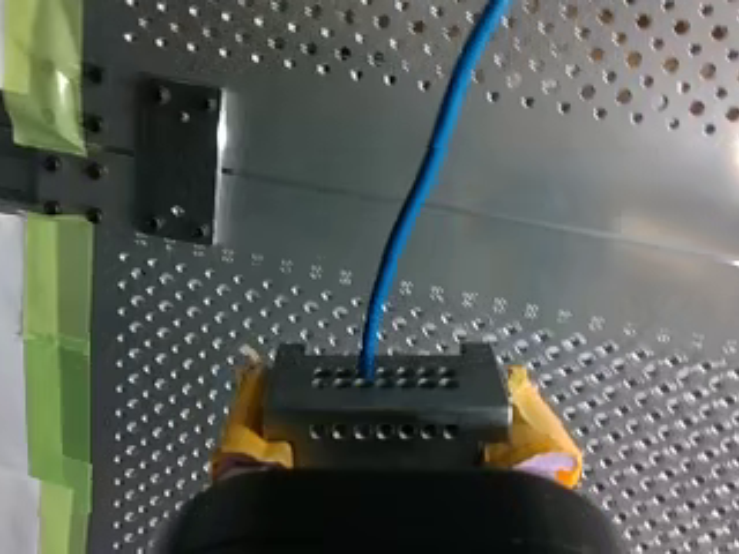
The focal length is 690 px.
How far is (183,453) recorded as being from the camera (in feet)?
1.676

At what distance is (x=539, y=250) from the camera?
1.391ft

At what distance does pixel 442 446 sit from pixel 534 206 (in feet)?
1.052

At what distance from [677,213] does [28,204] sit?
0.413m

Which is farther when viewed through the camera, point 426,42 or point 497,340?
point 497,340

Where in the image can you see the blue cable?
[412, 218]

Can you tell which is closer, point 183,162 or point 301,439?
point 301,439

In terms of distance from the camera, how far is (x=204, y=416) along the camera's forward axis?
49.8cm

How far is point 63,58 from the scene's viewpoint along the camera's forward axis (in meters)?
0.432

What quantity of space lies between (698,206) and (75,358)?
1.391ft

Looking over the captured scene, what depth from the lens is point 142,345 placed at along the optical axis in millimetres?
488

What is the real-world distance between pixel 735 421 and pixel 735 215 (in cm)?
13.3

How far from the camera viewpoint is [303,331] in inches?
18.34

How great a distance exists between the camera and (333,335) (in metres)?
0.463

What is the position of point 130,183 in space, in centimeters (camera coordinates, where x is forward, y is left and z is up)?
(45.2, 15.4, 6.0)

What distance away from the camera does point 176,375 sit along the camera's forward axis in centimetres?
49.3

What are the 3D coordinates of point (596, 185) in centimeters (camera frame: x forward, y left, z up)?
(40.7, -13.3, 5.3)
